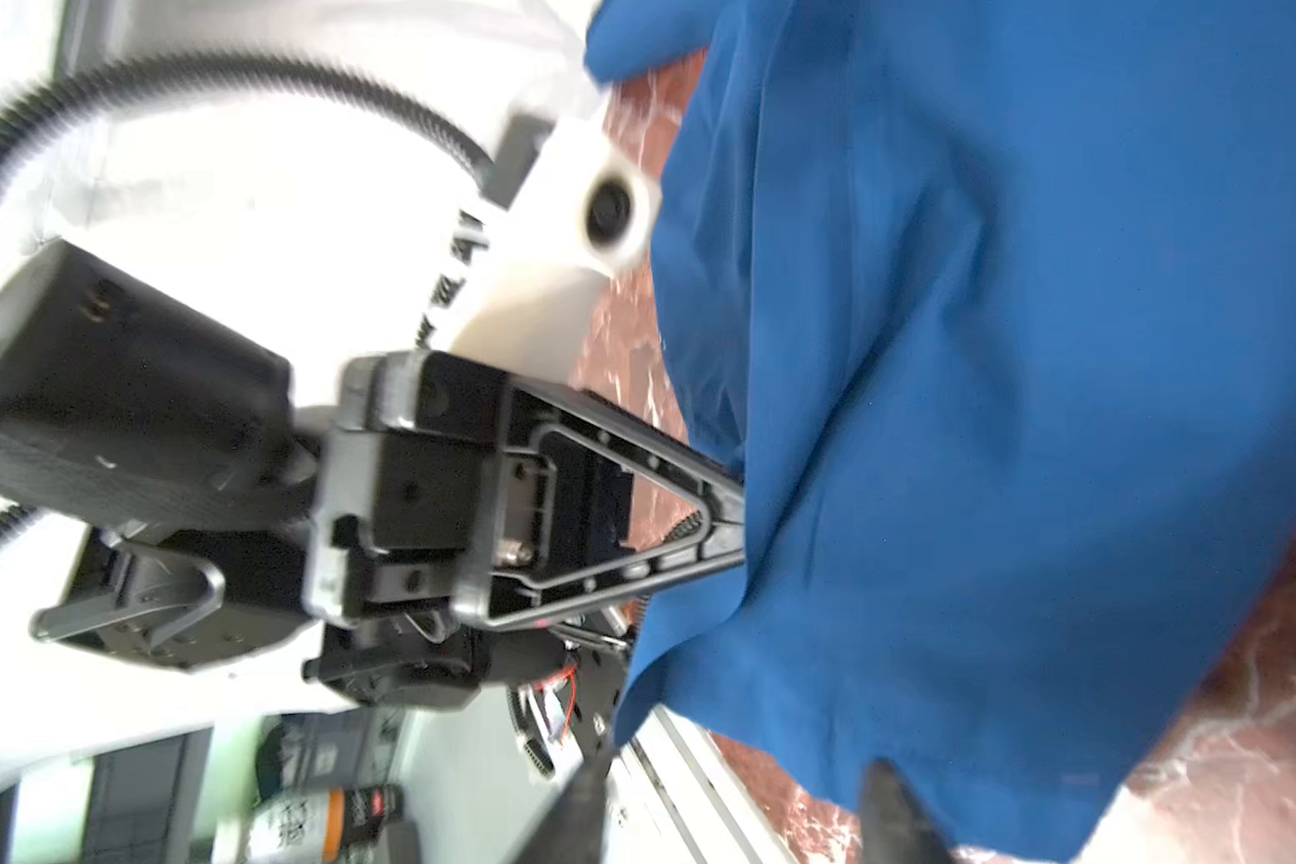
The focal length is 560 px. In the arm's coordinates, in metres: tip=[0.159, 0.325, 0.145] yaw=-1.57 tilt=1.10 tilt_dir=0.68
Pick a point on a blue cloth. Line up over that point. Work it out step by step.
Blue cloth: pixel (1065, 209)
Spot straight below the gripper: (1054, 718)
Offset right in the image ≈ 0.041 m
Offset up in the image ≈ 0.131 m
Image right, in the arm's axes = (cos(yaw), sin(yaw)) = (cos(-1.57), sin(-1.57)) = (0.001, -1.000)
Image up, in the arm's axes = (-sin(yaw), cos(yaw)) = (1.000, 0.001)
Move = offset right × image right + offset up × image up = 0.041 × (0.001, -1.000) + 0.131 × (1.000, 0.001) = (0.131, -0.041) m
Goal = tip + move = (0.159, 0.325) + (0.131, -0.041) = (0.290, 0.284) m
Length of the move = √(0.131² + (-0.041)²) = 0.137 m
Lined up to begin with (within 0.02 m)? 0.137 ≥ 0.02, so no
